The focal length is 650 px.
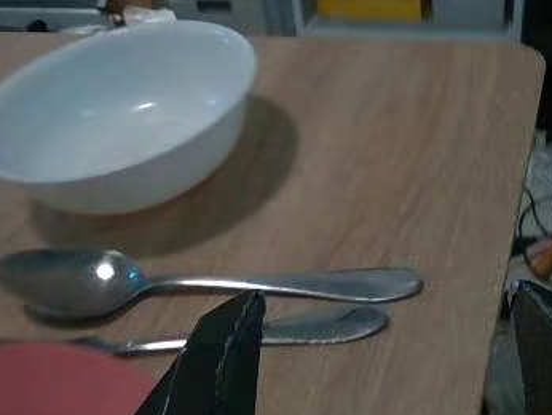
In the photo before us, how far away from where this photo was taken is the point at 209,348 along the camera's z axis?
0.086 m

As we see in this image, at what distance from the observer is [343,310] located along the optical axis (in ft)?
0.915

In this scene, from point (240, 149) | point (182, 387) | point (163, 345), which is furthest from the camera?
point (240, 149)

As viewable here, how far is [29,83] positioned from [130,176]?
0.123m

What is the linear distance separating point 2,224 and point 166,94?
0.121 meters

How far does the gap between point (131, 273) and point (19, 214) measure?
10.6cm

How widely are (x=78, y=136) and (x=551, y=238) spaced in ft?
2.988

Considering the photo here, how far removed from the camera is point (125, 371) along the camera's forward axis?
26.7cm

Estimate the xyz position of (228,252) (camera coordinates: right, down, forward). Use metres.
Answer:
(-0.022, 0.022, 0.320)

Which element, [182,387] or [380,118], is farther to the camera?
[380,118]

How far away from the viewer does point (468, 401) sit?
9.19 inches

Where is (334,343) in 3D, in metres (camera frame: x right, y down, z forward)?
(0.024, 0.056, 0.267)

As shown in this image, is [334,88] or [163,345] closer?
[163,345]

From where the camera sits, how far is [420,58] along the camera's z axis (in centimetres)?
40.3

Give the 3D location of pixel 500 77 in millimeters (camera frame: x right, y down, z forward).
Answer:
(131, -76, 373)

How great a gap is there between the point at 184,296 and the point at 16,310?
8.5 centimetres

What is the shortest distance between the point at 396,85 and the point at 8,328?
24.6 centimetres

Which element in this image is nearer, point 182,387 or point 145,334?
point 182,387

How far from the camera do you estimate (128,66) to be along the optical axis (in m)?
0.410

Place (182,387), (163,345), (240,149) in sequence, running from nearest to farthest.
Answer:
(182,387) < (163,345) < (240,149)

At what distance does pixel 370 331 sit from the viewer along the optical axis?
0.266m

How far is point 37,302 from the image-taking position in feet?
1.033

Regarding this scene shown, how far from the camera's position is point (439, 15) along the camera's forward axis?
1.353 m
